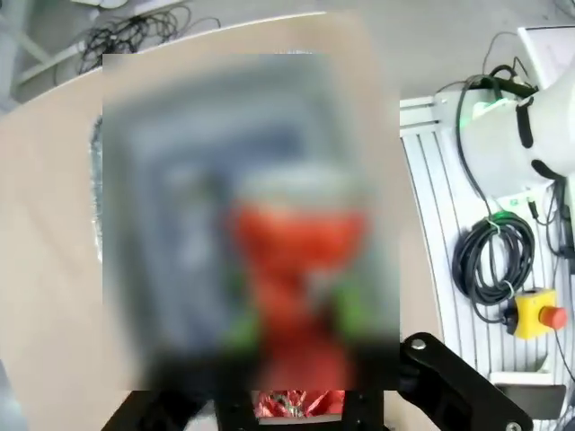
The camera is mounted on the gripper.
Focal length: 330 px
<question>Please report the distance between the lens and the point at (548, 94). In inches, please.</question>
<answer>10.2 inches</answer>
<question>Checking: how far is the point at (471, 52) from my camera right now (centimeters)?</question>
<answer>125.4 centimeters</answer>
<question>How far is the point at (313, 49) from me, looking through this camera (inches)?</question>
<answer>13.1 inches</answer>
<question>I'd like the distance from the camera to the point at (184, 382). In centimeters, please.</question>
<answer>9.4 centimeters</answer>
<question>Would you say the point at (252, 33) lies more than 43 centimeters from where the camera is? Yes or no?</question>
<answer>no</answer>
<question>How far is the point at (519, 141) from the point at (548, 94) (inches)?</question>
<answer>3.0 inches</answer>
